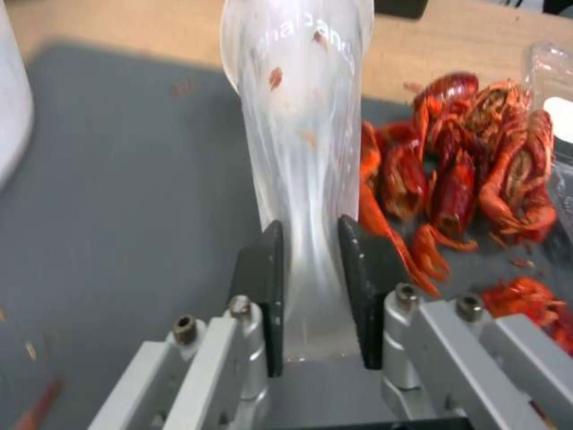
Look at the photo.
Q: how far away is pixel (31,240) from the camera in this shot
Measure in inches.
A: 6.2
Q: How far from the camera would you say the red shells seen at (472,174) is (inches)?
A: 7.4
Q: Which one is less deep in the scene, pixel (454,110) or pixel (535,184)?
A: pixel (535,184)
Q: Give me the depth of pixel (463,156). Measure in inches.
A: 7.6
